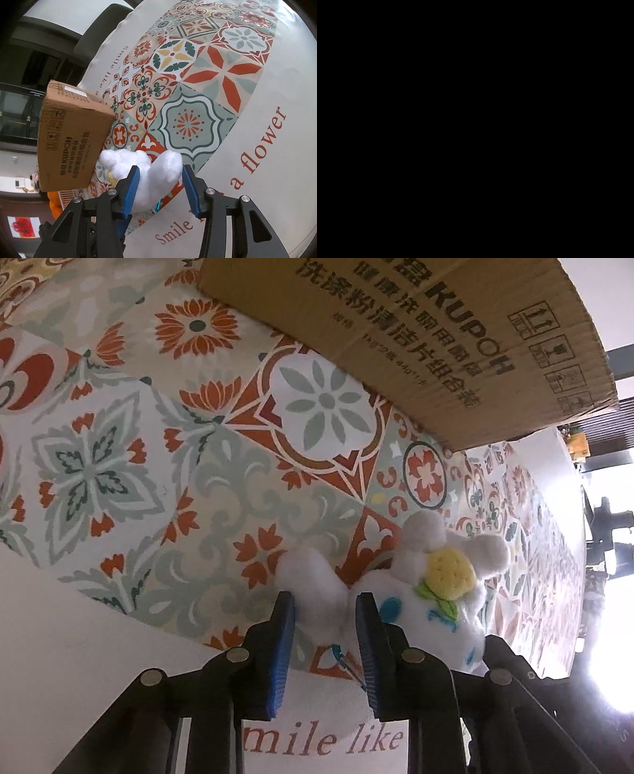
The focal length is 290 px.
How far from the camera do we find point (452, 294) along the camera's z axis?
9.8 centimetres

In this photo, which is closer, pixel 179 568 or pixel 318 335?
pixel 179 568

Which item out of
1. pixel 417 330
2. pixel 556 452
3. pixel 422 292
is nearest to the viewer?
pixel 422 292

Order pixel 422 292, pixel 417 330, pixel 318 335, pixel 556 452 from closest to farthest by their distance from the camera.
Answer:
1. pixel 422 292
2. pixel 417 330
3. pixel 318 335
4. pixel 556 452

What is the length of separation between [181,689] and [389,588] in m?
0.096

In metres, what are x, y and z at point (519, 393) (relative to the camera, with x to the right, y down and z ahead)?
(0.122, -0.076, 0.135)

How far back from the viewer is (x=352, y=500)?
170 mm

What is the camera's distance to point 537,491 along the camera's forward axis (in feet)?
1.167

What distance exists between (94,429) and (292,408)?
0.354 ft

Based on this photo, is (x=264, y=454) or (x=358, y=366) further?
(x=358, y=366)

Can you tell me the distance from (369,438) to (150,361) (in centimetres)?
14.0

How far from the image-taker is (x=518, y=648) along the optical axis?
10.94 inches

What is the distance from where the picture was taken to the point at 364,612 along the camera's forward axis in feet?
0.335

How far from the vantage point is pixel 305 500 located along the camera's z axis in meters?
0.155

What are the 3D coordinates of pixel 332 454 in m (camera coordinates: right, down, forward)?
(0.009, -0.036, 0.167)

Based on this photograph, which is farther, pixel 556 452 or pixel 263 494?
pixel 556 452

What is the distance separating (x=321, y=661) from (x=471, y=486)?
0.659 ft

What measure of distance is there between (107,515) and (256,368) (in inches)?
4.34

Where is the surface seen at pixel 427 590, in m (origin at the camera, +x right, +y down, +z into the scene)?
(0.050, 0.033, 0.122)

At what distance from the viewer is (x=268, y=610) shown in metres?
0.137

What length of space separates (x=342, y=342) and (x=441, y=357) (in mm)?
60

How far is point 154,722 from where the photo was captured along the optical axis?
0.162 feet

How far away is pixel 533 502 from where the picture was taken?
0.336 m
